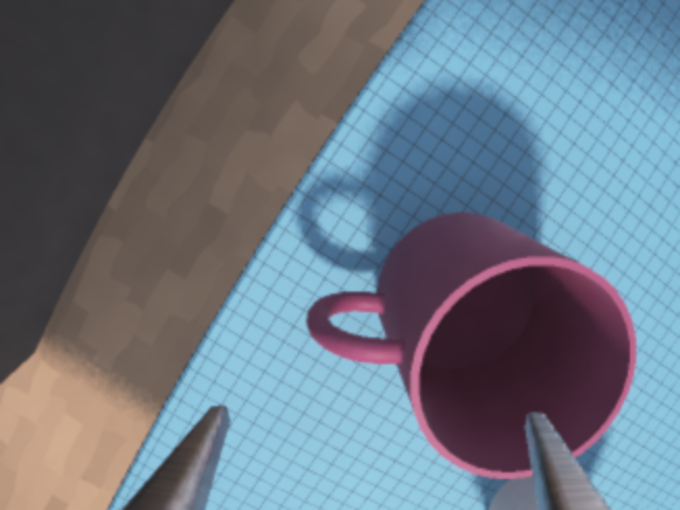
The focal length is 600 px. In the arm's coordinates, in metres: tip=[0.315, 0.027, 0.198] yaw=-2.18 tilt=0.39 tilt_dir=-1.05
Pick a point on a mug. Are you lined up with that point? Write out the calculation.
Mug: at (491, 340)
Going straight down, the gripper lands at: (340, 263)
Gap right in the image ≈ 0.083 m
Gap up in the image ≈ -0.045 m
Image right, in the arm's axes = (cos(yaw), sin(yaw)) = (cos(-2.18), sin(-2.18)) = (-0.572, -0.820)
Image up, in the arm's axes = (-sin(yaw), cos(yaw)) = (0.820, -0.572)
Move = gap right · image right + gap up · image up = 0.083 · (-0.572, -0.820) + (-0.045) · (0.820, -0.572) = (-0.084, -0.042) m
New position = tip + move = (0.315, 0.027) + (-0.084, -0.042) = (0.231, -0.015) m
Distance to move = √((-0.084)² + (-0.042)²) = 0.094 m
Lined up (within 0.02 m)? 0.094 ≥ 0.02, so no
